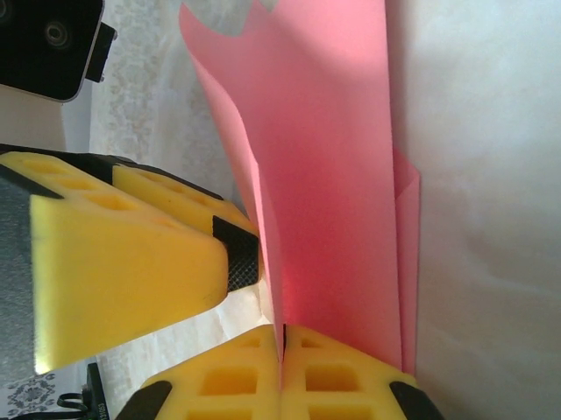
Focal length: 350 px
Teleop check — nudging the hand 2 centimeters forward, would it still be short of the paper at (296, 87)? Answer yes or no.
Yes.
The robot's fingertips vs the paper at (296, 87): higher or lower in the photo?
Lower.
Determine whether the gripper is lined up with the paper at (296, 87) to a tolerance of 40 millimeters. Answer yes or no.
No.
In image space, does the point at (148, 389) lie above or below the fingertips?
Below.
